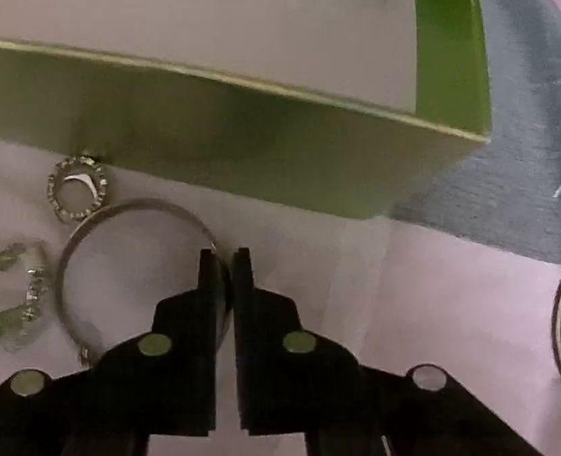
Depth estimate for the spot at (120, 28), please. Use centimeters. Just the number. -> 14.0
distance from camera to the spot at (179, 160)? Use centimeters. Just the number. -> 11.4
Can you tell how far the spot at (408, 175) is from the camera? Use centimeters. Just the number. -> 9.4
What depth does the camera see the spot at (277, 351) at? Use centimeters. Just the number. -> 8.1
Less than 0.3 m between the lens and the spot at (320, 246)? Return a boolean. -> true
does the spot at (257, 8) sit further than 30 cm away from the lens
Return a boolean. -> false
